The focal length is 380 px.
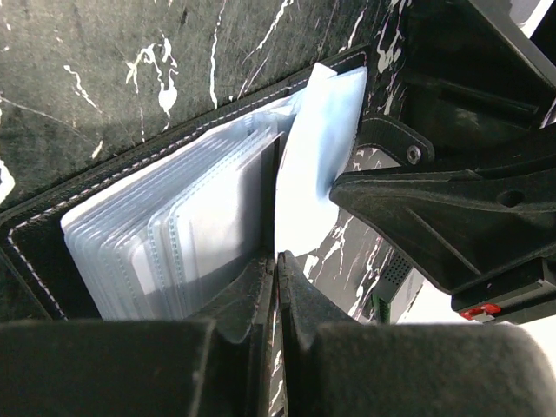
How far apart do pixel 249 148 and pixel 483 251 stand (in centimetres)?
12.1

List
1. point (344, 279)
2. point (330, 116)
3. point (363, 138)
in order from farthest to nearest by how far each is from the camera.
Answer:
point (344, 279)
point (363, 138)
point (330, 116)

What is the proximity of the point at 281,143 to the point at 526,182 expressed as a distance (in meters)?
0.096

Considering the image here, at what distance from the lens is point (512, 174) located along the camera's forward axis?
0.153 m

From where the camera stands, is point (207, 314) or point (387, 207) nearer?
point (207, 314)

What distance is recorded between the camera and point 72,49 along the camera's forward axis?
0.262 feet

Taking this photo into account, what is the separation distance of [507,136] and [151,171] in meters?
0.188

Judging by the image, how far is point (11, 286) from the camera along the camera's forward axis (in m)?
0.093

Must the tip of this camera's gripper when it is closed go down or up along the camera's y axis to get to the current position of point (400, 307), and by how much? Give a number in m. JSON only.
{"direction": "down", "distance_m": 0.116}

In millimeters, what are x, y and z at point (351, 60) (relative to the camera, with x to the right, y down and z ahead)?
(33, -67, 170)

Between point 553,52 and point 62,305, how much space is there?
333 millimetres

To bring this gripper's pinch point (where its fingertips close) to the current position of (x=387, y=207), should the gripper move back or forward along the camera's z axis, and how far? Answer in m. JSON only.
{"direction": "forward", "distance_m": 0.033}

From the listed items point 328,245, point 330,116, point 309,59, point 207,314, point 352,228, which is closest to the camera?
point 207,314

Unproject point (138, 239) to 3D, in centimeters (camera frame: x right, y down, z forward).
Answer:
(-3.2, 0.7, 8.7)

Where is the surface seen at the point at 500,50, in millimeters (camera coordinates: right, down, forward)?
(97, -69, 162)

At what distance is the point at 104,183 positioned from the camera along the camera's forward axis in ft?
0.326

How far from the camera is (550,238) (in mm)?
144

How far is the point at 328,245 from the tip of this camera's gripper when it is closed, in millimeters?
113

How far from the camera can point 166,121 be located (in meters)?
0.107

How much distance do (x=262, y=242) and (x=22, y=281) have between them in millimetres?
77

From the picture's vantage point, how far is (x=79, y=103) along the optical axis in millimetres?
86

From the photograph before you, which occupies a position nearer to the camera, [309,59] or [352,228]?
[309,59]

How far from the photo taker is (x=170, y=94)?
10.4 cm

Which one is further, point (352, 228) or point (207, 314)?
point (352, 228)

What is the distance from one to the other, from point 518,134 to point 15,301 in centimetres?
22.6

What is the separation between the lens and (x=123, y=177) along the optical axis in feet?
0.339

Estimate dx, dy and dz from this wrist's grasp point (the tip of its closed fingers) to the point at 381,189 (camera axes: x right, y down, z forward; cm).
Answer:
(5.0, -2.8, 2.6)
